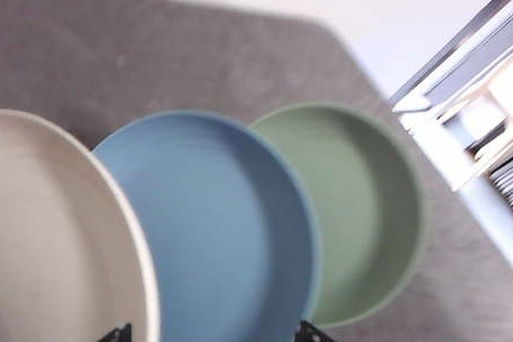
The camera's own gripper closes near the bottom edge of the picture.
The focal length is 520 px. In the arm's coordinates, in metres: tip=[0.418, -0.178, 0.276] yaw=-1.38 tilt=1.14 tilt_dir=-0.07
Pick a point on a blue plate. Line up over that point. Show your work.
Blue plate: pixel (222, 209)
Spot straight below the gripper: below the picture
Offset right in the picture: about 0.077 m
Offset up in the picture: about 0.186 m
Picture right, in the arm's axes = (cos(yaw), sin(yaw)) = (cos(-1.38), sin(-1.38)) = (0.190, -0.982)
Picture up, in the arm's axes = (-sin(yaw), cos(yaw)) = (0.982, 0.190)
Move = offset right * picture right + offset up * picture up = 0.077 * (0.190, -0.982) + 0.186 * (0.982, 0.190) = (0.197, -0.040) m
New position = tip + move = (0.418, -0.178) + (0.197, -0.040) = (0.615, -0.218) m
Distance to move = sqrt(0.197^2 + (-0.040)^2) = 0.201 m
Lined up to begin with (within 0.02 m)? 0.201 >= 0.02, so no
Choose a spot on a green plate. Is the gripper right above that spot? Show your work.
Green plate: pixel (357, 172)
Spot straight below the gripper: below the picture
Offset right in the picture: about 0.205 m
Offset up in the picture: about 0.275 m
Picture right, in the arm's axes = (cos(yaw), sin(yaw)) = (cos(-1.38), sin(-1.38)) = (0.190, -0.982)
Picture up, in the arm's axes = (-sin(yaw), cos(yaw)) = (0.982, 0.190)
Move = offset right * picture right + offset up * picture up = 0.205 * (0.190, -0.982) + 0.275 * (0.982, 0.190) = (0.309, -0.149) m
New position = tip + move = (0.418, -0.178) + (0.309, -0.149) = (0.727, -0.327) m
Distance to move = sqrt(0.309^2 + (-0.149)^2) = 0.343 m
Lined up (within 0.02 m)? 0.343 >= 0.02, so no
